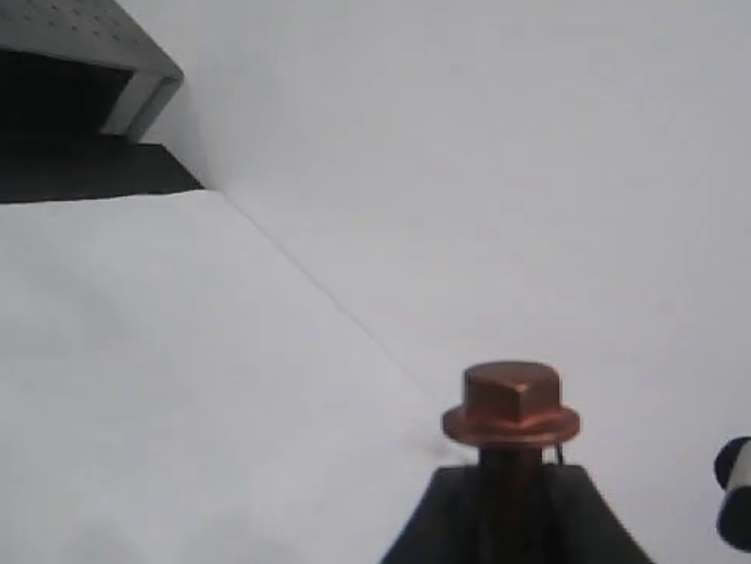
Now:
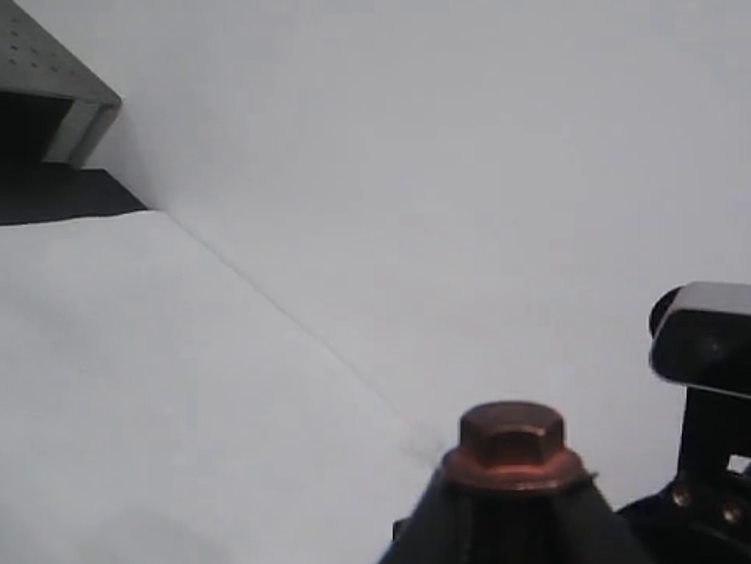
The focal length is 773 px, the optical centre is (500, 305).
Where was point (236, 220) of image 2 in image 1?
[293, 206]
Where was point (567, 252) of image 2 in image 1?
[641, 263]
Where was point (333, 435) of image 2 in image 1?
[379, 440]
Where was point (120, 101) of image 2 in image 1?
[181, 74]
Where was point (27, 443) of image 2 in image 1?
[62, 437]
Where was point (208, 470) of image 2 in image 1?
[248, 473]
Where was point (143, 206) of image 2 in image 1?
[199, 185]
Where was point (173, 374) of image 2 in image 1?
[219, 367]
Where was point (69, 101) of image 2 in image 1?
[130, 72]
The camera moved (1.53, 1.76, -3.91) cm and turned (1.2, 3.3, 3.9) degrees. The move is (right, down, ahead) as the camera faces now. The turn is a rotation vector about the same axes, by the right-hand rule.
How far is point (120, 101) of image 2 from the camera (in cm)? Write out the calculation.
Same point in image 1: (181, 74)
Lens distortion: small
With the camera's turn undone = (181, 74) rotated by (-1.2, -3.3, -3.9) degrees = (115, 110)
Parallax in y = 110 - 101 = 9 px, too small to triangulate
Depth ~ 65.5 cm
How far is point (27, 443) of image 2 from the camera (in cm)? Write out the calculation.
Same point in image 1: (62, 437)
Lens distortion: small
With the camera's turn undone = (62, 437) rotated by (-1.2, -3.3, -3.9) degrees = (10, 491)
Parallax in y = 491 - 443 = 48 px
Pixels from centre = 491 - 305 = 186 px
Depth = (focal length * move down - pixels from centre * move ahead) / parallax = (773 * 1.76 - 186 * (-3.91)) / 48 = (1360.48 - (-727.26)) / 48 = 2087.74 / 48 = 43.5 cm
